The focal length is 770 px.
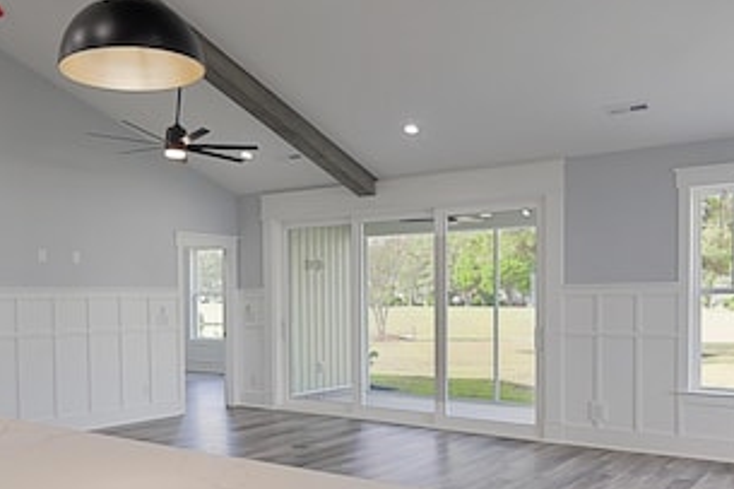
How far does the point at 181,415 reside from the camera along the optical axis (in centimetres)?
864

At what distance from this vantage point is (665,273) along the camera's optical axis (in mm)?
6823

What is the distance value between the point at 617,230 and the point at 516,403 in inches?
79.3

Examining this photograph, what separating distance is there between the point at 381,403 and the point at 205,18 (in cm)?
456

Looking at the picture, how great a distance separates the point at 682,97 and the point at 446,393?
362cm

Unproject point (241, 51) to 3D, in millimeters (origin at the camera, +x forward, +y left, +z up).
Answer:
(6519, 1058, 1584)

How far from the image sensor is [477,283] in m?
7.99

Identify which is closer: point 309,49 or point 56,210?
point 309,49

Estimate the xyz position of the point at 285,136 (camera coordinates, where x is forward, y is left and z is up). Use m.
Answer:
(7.33, 0.79, 1.00)

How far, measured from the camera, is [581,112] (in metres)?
6.56

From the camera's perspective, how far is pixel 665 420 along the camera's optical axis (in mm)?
6735

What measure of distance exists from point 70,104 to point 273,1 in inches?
126

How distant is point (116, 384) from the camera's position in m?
8.06

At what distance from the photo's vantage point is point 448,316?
8.12m

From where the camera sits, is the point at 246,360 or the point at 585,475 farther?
the point at 246,360

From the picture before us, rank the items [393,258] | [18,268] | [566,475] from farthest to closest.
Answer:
[393,258] > [18,268] > [566,475]

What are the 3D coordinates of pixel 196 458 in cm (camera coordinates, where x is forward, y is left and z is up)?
(235, 54, -68)

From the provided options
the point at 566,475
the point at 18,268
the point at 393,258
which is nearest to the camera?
the point at 566,475

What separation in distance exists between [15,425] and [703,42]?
4.87 meters

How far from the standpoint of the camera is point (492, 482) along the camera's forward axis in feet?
18.5

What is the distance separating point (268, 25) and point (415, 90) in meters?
1.34

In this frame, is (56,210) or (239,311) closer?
(56,210)

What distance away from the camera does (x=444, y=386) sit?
8.02 m
